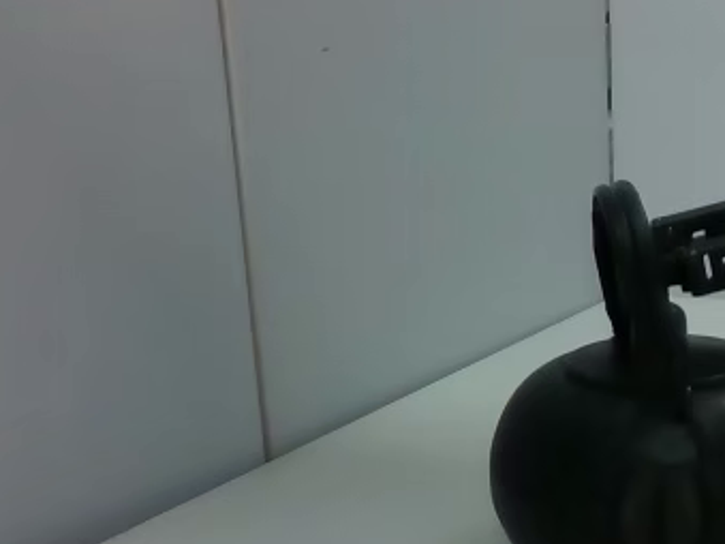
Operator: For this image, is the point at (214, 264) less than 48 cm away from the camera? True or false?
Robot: False.
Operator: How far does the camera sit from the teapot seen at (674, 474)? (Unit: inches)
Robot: It's about 16.5 in away.
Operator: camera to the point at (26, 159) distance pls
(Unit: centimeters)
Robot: I'd estimate 55.6 cm.
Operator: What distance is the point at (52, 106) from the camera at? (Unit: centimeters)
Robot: Maybe 56.4 cm.
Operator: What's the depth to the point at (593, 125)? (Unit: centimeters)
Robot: I'd estimate 94.8 cm.
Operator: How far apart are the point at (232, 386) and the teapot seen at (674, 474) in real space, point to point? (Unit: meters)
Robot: approx 0.295 m
